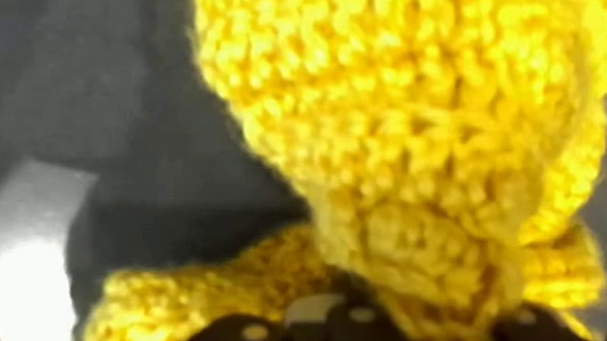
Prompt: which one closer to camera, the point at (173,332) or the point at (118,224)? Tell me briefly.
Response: The point at (173,332), by the look of it.

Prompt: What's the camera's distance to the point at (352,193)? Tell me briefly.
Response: About 131 mm.

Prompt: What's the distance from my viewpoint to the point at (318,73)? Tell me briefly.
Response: About 134 mm from the camera.

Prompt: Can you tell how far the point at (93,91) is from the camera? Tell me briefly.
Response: Close to 175 mm.

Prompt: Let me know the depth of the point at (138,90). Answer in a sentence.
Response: It's about 179 mm away.

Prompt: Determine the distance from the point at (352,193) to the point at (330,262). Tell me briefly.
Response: Close to 14 mm.

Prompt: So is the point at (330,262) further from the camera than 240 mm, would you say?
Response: no

